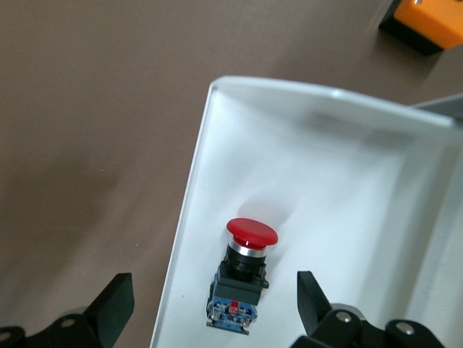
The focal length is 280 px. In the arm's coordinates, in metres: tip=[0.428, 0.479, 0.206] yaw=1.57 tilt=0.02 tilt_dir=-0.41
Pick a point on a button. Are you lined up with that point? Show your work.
Button: at (242, 275)
Going straight down, the gripper lands at: (219, 239)
Offset right in the picture ≈ 0.018 m
Offset up in the picture ≈ -0.022 m
Picture right, in the arm's axes = (cos(yaw), sin(yaw)) = (cos(1.57), sin(1.57)) = (0.001, 1.000)
Picture up, in the arm's axes = (-sin(yaw), cos(yaw)) = (-1.000, 0.001)
Move = offset right × picture right + offset up × picture up = 0.018 × (0.001, 1.000) + (-0.022) × (-1.000, 0.001) = (0.022, 0.018) m
Goal = tip + move = (0.428, 0.479) + (0.022, 0.018) = (0.450, 0.497) m
Length of the move = √(0.022² + 0.018²) = 0.028 m
Lined up (within 0.02 m)? 0.028 ≥ 0.02, so no
